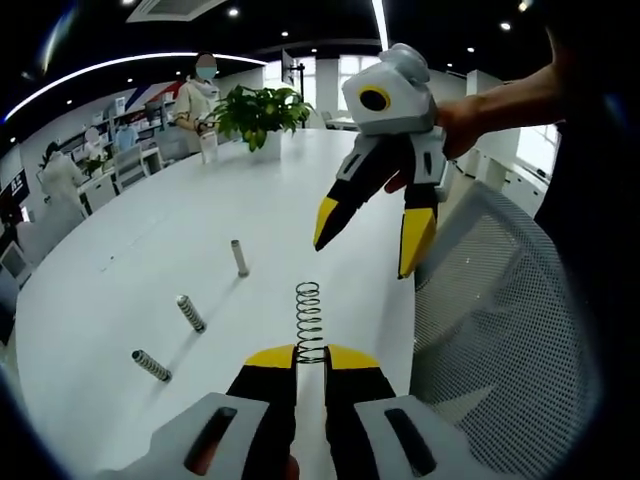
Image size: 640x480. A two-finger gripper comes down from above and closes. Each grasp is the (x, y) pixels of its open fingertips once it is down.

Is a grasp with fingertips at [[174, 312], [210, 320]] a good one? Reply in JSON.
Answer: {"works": true}

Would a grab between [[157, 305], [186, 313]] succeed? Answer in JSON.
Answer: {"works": false, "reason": "finger_hits_object"}

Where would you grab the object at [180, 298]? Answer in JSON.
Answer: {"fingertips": [[180, 313], [204, 318]]}

